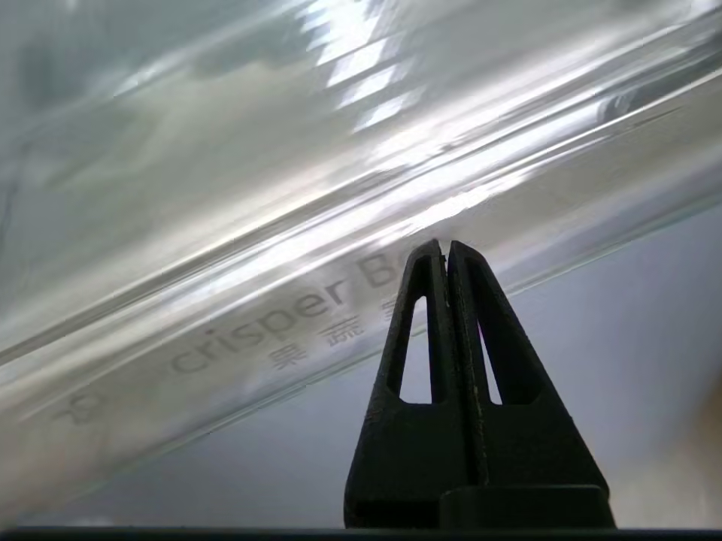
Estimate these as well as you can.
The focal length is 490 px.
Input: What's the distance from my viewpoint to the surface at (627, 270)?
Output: 31.9 cm
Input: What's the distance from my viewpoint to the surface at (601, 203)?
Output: 26.1 cm
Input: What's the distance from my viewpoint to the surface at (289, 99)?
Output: 28.2 cm
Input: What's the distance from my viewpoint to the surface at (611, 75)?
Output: 26.4 cm
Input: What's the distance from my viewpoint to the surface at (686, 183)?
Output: 26.4 cm
